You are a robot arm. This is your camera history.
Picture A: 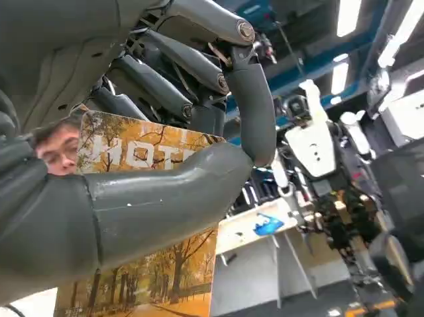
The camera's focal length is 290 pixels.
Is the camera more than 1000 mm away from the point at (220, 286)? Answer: Yes.
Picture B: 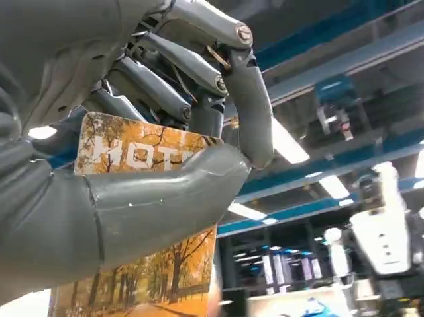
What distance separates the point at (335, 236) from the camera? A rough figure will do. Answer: 1744 mm.
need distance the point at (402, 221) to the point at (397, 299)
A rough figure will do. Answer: 405 mm.
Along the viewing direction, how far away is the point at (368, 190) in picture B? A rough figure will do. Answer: 1786 mm.
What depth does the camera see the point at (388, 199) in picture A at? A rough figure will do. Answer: 1082 mm.
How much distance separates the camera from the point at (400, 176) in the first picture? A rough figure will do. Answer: 1079 mm.
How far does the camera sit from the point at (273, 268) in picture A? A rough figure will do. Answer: 2414 mm.
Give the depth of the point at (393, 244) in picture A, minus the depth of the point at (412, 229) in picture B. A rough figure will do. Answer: -450 mm.
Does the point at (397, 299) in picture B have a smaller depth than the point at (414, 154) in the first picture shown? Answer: No.
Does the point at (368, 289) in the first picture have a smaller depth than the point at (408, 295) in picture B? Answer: No.
